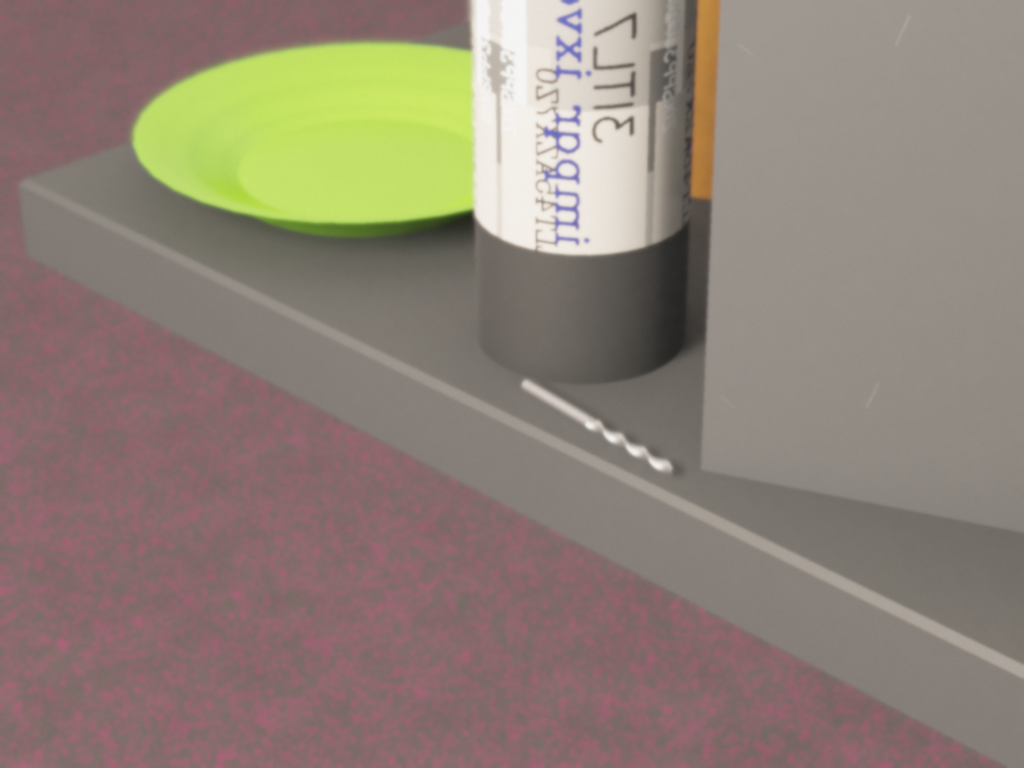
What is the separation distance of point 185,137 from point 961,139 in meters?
0.310

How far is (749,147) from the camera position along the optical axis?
0.561m

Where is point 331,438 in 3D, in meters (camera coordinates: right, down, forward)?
(-0.191, 0.058, 2.480)

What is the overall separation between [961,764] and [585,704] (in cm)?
32.9

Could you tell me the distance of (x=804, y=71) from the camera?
54.7 centimetres

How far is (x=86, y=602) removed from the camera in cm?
221.5

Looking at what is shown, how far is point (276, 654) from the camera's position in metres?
2.141

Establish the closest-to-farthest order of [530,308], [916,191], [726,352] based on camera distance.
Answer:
[916,191] → [726,352] → [530,308]

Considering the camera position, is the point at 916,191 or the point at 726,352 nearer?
the point at 916,191

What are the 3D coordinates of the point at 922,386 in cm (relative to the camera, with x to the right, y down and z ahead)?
(10.0, 0.1, 57.3)

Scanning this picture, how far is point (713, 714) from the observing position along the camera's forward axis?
2061 millimetres

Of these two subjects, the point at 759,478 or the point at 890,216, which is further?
the point at 759,478

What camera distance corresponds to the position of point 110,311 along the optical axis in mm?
2736

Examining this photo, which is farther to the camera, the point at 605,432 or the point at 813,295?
the point at 605,432

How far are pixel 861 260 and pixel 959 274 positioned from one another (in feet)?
0.078

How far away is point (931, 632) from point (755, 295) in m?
0.094

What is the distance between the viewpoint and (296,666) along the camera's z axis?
212.5 centimetres

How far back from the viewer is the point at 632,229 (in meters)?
0.628

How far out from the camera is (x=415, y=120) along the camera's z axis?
2.627ft

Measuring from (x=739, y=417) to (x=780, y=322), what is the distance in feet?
0.100

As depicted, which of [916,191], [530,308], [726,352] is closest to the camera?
[916,191]

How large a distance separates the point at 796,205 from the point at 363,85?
0.923ft

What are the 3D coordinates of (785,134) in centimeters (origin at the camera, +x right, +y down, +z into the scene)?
(6.5, -5.9, 55.6)
